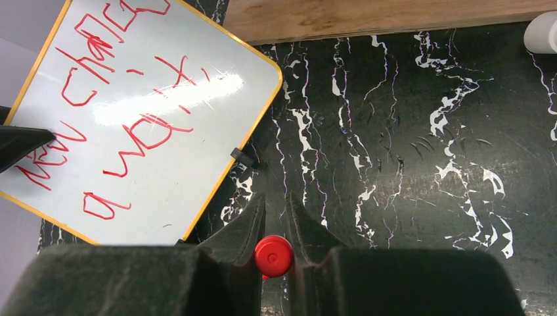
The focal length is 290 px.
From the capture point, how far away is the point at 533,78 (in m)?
0.259

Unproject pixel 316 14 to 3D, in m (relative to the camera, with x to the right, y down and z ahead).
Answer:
(0.050, -0.197, 0.383)

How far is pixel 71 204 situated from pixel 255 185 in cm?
26.8

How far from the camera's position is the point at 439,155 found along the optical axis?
0.933 feet

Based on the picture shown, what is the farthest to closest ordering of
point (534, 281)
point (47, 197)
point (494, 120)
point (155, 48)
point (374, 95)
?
point (47, 197) → point (155, 48) → point (374, 95) → point (494, 120) → point (534, 281)

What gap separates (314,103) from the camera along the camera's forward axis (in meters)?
0.369

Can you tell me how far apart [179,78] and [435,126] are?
31.3 centimetres

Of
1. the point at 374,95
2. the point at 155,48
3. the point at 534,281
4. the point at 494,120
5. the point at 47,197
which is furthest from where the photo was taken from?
the point at 47,197

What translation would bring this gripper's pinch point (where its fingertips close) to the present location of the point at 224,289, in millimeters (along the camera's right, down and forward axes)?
(-6, 0, -108)

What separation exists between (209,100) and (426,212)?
0.289 metres

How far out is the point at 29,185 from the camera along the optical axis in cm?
40.1

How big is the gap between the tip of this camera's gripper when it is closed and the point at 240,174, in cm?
26.2

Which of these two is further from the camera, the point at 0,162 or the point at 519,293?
the point at 0,162

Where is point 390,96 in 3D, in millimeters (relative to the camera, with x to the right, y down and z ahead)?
(126, -73, 322)

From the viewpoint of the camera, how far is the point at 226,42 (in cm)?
36.8

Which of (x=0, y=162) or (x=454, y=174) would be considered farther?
(x=0, y=162)

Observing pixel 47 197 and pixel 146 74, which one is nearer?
pixel 146 74

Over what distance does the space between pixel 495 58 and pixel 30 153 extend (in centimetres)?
57.7

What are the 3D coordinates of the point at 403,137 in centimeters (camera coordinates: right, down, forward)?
(13.4, -2.5, 30.5)

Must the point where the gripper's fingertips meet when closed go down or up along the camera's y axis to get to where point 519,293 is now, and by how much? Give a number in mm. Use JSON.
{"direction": "down", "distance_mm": 91}

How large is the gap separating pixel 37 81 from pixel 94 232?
216 mm

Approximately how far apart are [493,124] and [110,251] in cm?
32.6

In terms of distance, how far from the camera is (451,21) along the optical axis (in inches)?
11.64

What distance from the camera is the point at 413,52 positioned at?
1.046 feet

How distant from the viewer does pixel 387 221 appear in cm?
29.6

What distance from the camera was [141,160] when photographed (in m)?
0.392

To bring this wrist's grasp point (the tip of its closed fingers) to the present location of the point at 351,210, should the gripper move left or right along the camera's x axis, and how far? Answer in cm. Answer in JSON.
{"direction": "right", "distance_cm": 8.3}
